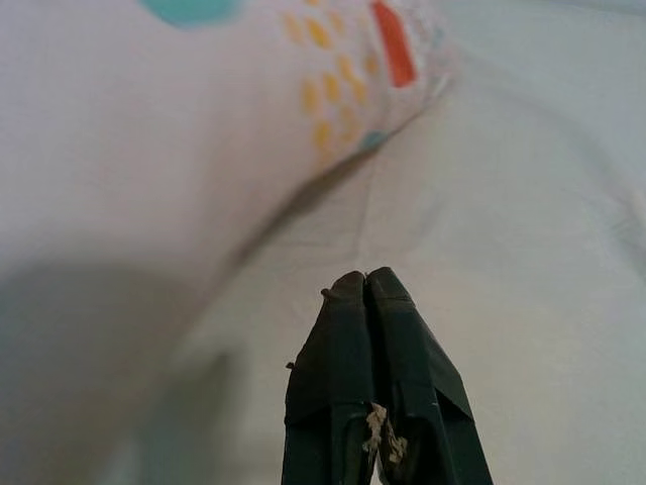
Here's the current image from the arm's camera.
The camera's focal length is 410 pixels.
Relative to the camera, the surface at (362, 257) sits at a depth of 0.362 m.
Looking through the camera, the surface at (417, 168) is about 0.436 m away.
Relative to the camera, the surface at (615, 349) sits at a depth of 0.318 m.
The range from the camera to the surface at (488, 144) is 0.468 m.
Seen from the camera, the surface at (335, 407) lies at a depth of 0.065 m.
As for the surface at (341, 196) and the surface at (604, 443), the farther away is the surface at (341, 196).
